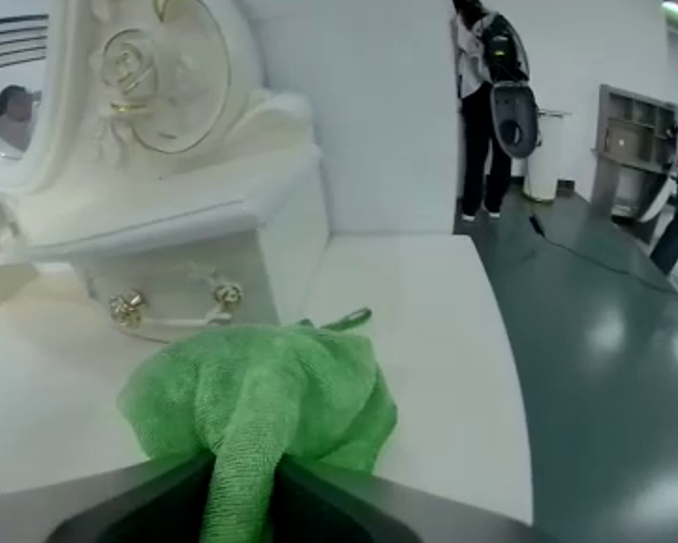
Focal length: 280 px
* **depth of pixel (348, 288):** 20.7cm.
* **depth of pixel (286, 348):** 10.9cm.
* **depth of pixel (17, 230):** 29.8cm.
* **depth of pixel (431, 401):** 12.9cm.
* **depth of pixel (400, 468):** 10.3cm.
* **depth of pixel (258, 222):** 10.9cm.
